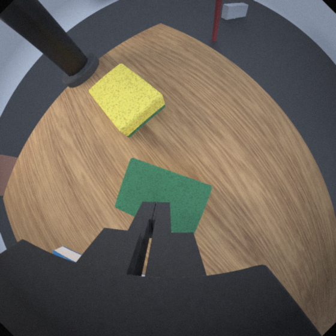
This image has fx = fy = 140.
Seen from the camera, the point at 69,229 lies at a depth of 18.7 cm.
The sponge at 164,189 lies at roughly 14.1 cm from the camera.
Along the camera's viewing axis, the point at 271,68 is 105.4 cm out.
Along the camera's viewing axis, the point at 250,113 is 17.0 cm out.
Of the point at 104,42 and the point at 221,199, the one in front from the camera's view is the point at 221,199.
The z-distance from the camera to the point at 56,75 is 145.7 cm.
